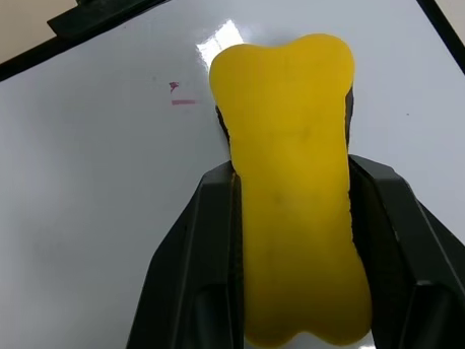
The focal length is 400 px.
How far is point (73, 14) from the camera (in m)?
0.109
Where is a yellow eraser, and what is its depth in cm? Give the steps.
Pixel: (291, 199)
Opposite edges: (280, 46), (301, 333)
Size in pixels = √((301 - 280)² + (333 - 46)²) = 288 px
True size ≈ 6.2 cm
Distance from the camera = focal length × true size / size in pixels = 400 × 6.2 / 288 = 8.6 cm
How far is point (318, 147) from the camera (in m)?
0.087
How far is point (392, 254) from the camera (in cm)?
6.7
